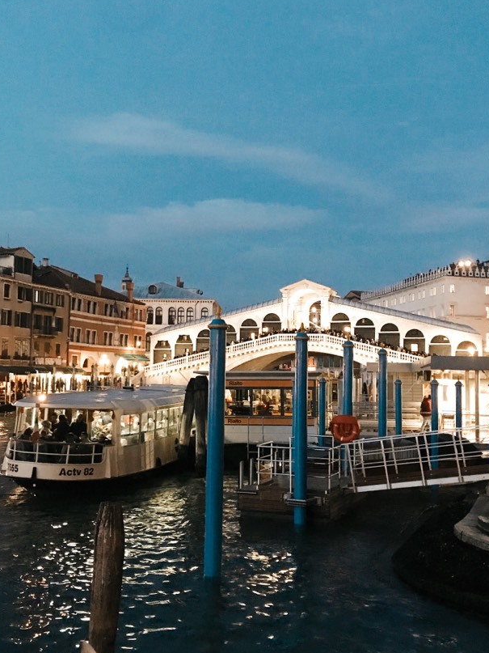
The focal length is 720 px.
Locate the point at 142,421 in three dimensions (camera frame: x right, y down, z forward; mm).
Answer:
(-2334, 2186, 16554)

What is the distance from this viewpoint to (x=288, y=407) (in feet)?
65.2

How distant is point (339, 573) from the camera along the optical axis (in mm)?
9447

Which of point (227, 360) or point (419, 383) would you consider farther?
point (227, 360)

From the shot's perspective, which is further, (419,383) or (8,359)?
(8,359)

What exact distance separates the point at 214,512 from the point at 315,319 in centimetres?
4295

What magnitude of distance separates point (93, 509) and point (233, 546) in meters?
3.75

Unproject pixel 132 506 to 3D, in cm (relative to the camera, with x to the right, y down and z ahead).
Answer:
(-218, 350, 1412)

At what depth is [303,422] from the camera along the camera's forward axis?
11.4m

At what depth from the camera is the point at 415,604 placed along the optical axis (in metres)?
8.04

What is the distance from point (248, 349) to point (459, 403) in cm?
2427

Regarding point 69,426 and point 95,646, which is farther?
point 69,426

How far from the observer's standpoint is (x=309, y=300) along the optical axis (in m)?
50.9

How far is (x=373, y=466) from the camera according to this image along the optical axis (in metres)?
12.7

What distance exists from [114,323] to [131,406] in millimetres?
40572

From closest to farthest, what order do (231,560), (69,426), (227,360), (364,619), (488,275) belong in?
(364,619) < (231,560) < (69,426) < (227,360) < (488,275)

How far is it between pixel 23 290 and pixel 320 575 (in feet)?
128

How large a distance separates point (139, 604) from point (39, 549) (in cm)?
294

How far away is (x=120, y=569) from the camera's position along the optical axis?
554 cm

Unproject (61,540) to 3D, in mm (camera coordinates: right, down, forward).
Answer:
(-2833, 3322, 11223)

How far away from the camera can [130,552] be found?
10.7 meters

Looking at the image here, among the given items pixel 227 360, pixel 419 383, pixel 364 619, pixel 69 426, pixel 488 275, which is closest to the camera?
pixel 364 619

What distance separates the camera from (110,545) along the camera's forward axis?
17.8ft
